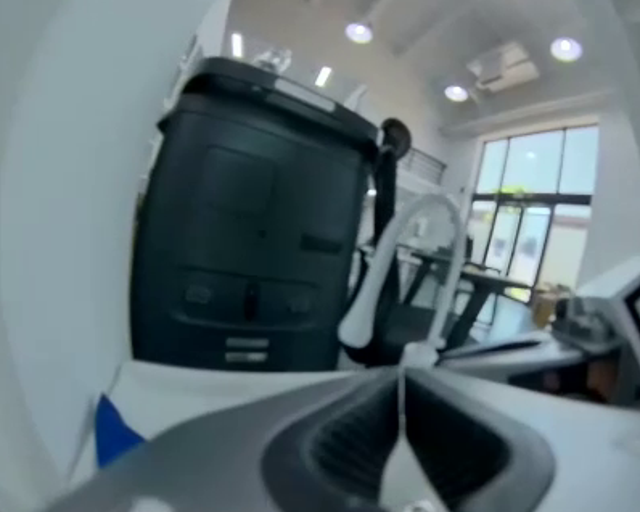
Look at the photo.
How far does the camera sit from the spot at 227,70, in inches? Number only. 15.6
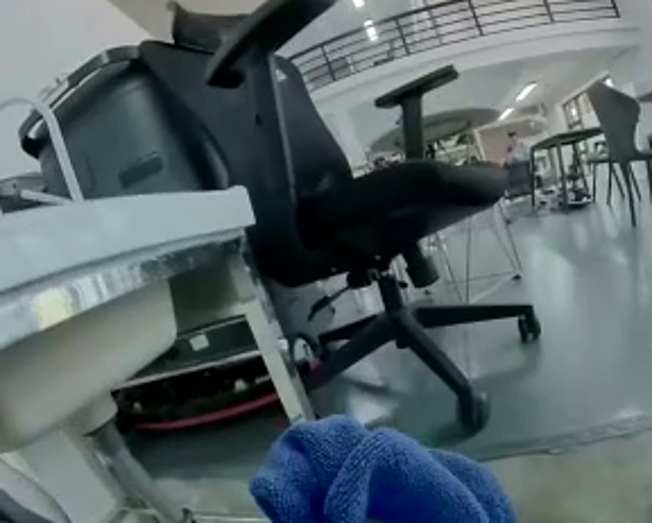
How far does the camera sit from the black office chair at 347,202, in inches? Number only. 21.0
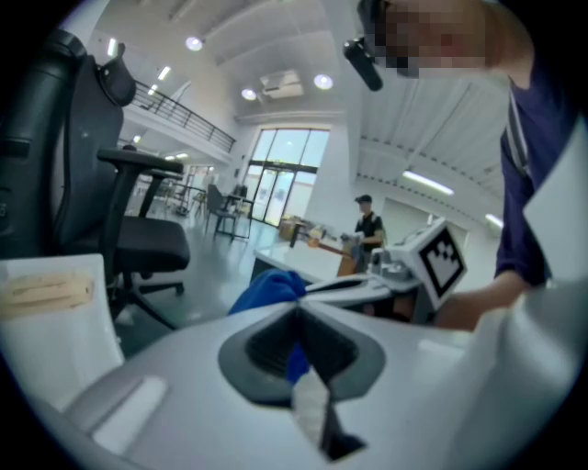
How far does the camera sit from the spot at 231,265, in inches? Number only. 52.0
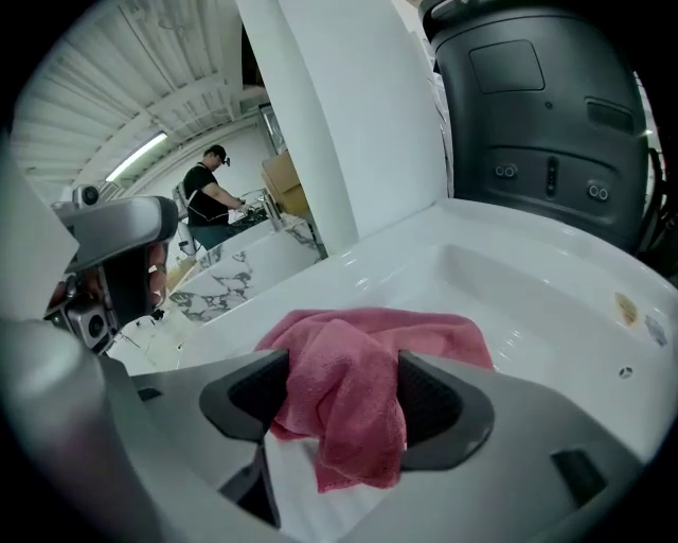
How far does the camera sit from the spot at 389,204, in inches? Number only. 8.9
